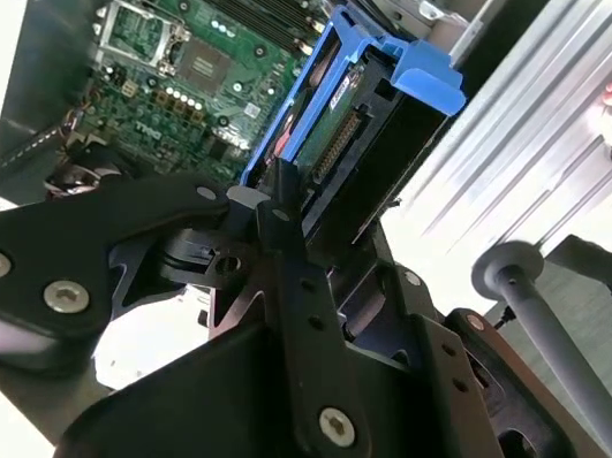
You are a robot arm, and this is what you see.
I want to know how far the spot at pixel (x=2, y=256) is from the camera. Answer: 6.7cm
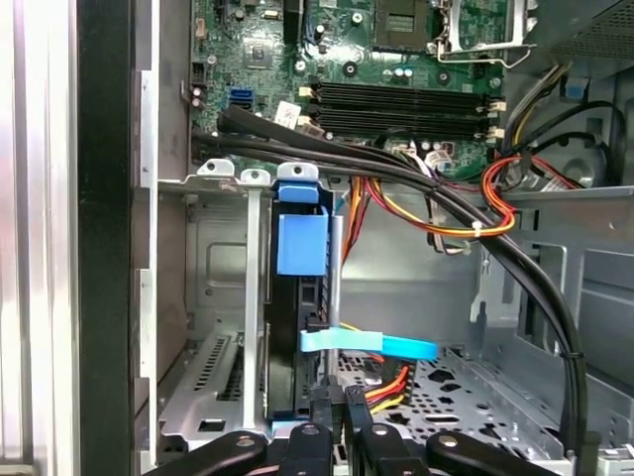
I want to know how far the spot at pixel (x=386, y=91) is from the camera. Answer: 30.3cm
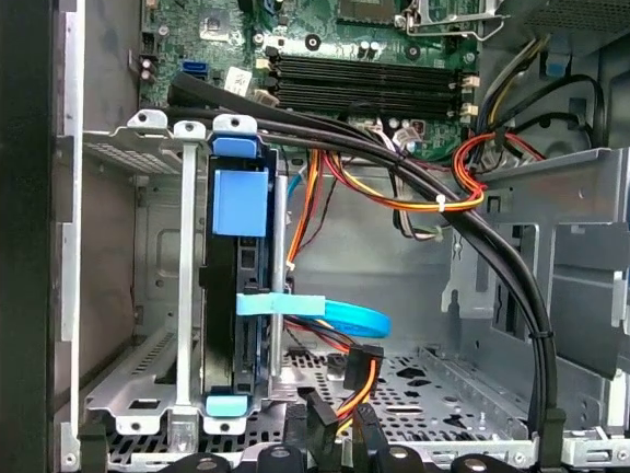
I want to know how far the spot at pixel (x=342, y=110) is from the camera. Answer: 31.5cm
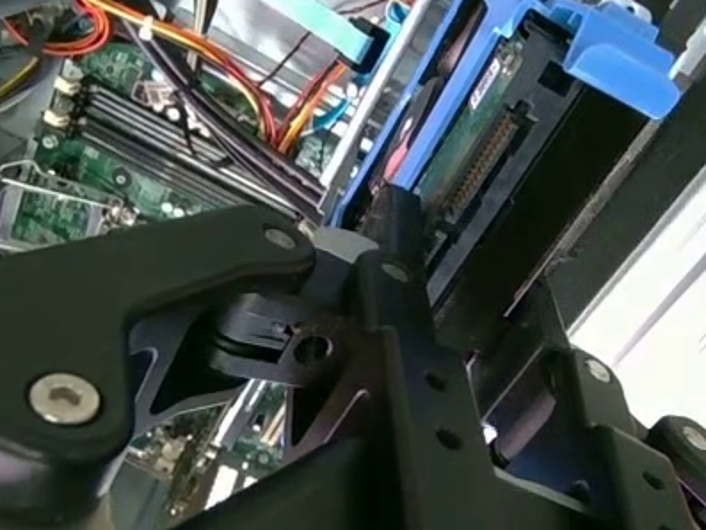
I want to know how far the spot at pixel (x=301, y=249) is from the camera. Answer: 11.2cm
